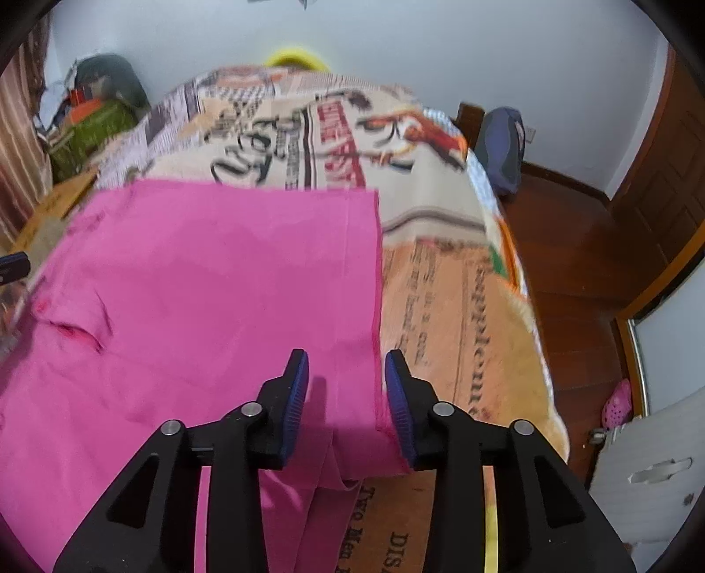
Figure out whether pixel [406, 411] or pixel [417, 242] is nearer the camera. Use a full sentence.
Of pixel [417, 242] and pixel [406, 411], the one in front from the camera's view is pixel [406, 411].
Given 71 mm, is pixel [380, 478] nearer the camera than that? Reply YES or NO.
NO
Tell me how far into the scene pixel [260, 279] sits, measured from the camera. Use a full sentence.
The camera sees pixel [260, 279] at a depth of 169 mm.
If I'm looking through this camera, how far away is pixel [173, 437]? Use a full sentence.
Pixel [173, 437] sits 60 mm from the camera.
Is pixel [357, 134] further away from the camera than pixel [536, 383]? Reply YES or NO.
YES
how far between pixel [417, 242] and pixel [260, 279]
Use a full sentence.
The straight-line distance between pixel [417, 242] and pixel [260, 279] is 114 mm.
Estimate the distance that separates pixel [406, 411] and pixel [173, 437]. Use a full sentence.
A straight line from pixel [406, 411] to pixel [173, 437] would be 75 mm long.
What is the true 3D distance from pixel [357, 134] to pixel [536, 383]? Use a full sentence.
Pixel [536, 383] lies at a distance from pixel [357, 134] of about 325 mm.
